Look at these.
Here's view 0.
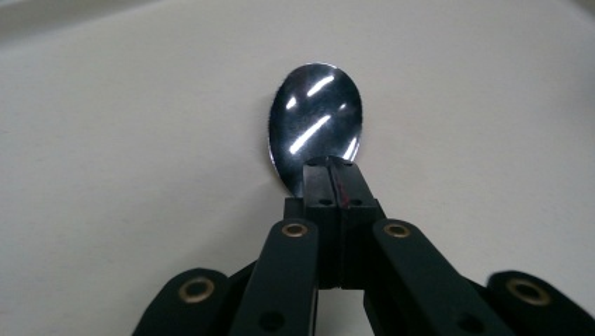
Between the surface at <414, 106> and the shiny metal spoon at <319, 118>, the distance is 3 inches.
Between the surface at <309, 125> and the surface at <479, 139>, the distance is 4 inches.
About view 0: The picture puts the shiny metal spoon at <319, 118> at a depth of 4 inches.
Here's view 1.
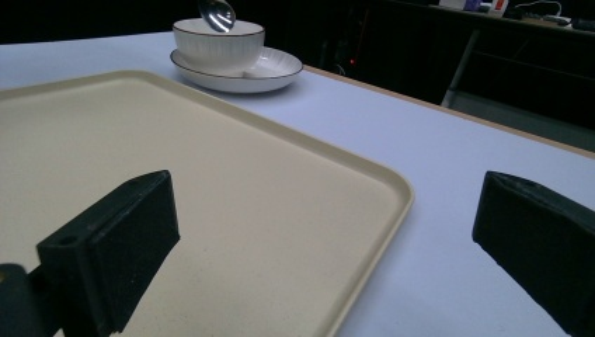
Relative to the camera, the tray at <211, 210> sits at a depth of 8 inches.
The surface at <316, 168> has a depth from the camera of 10 inches.
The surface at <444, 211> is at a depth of 9 inches.
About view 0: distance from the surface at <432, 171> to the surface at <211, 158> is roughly 4 inches
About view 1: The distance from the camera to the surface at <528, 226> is 3 inches.
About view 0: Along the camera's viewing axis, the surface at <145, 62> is 5 inches out.
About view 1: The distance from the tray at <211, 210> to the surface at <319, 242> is 3 inches.
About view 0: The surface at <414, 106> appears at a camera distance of 6 inches.
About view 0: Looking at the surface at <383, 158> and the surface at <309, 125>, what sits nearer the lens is the surface at <309, 125>.
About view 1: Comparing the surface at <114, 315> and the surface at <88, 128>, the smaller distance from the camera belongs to the surface at <114, 315>.
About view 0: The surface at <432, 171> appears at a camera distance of 5 inches.
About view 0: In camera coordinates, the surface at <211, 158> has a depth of 5 inches.
